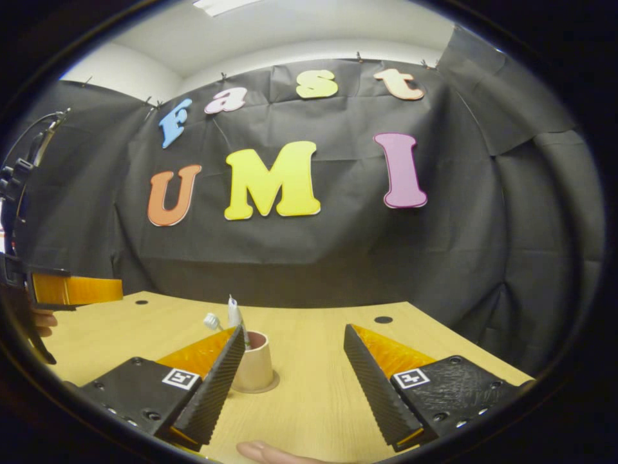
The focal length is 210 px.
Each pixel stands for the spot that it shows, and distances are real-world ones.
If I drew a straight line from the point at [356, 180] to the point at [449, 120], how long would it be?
549mm
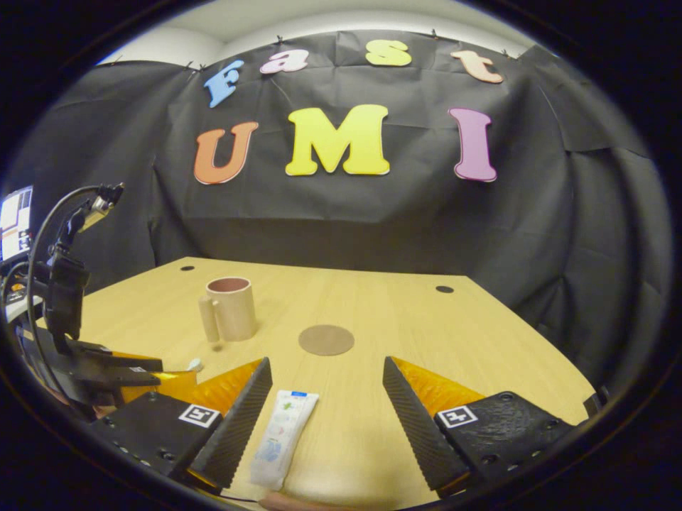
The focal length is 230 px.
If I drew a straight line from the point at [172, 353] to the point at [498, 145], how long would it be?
1045mm
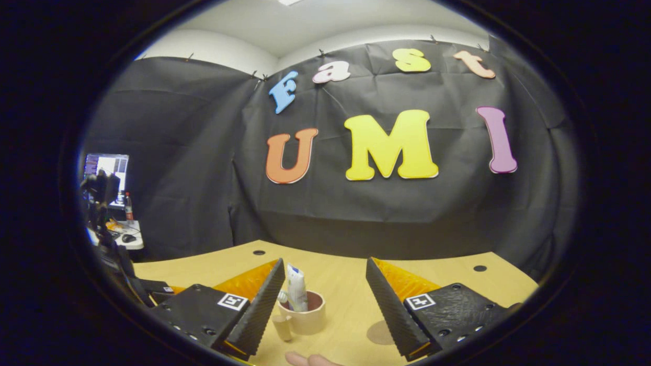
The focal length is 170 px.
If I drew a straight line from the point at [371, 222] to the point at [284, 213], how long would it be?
393mm
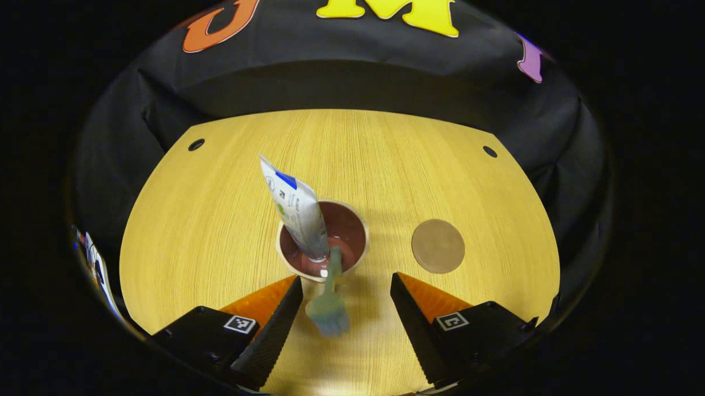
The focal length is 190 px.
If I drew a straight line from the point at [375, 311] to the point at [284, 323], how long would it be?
146mm
